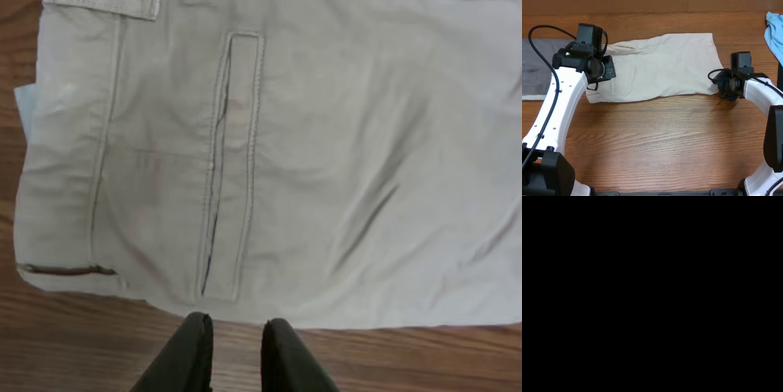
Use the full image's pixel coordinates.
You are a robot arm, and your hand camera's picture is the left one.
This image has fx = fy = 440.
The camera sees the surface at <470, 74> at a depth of 10.3 in.
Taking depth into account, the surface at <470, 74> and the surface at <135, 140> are 7.9 in apart.
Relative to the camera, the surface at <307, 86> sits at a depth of 9.6 in.
